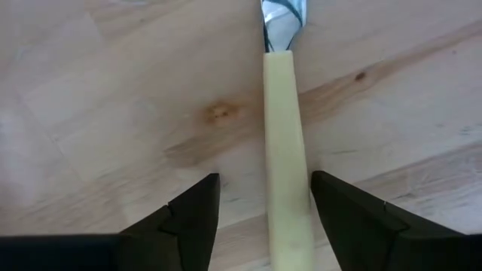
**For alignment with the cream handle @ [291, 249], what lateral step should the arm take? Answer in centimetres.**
1.1 centimeters right

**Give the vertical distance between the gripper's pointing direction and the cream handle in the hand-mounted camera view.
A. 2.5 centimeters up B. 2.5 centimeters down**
B. 2.5 centimeters down

